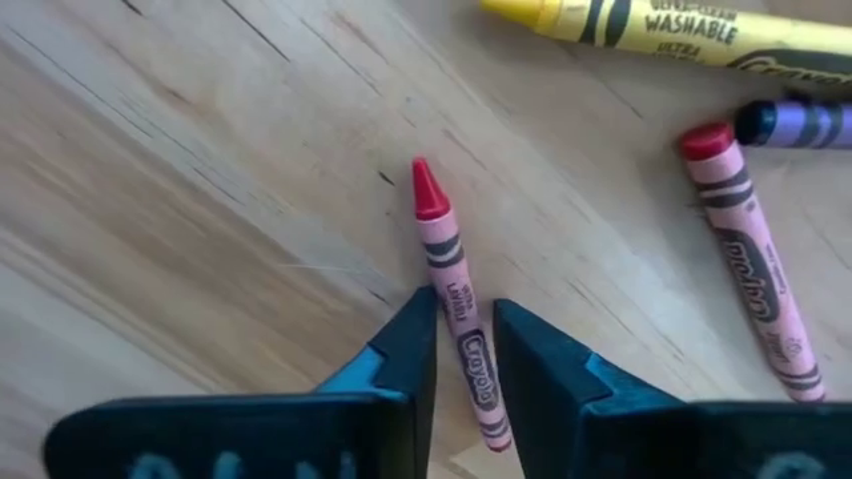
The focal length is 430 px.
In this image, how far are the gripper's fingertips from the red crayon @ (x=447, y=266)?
About 1.9 centimetres.
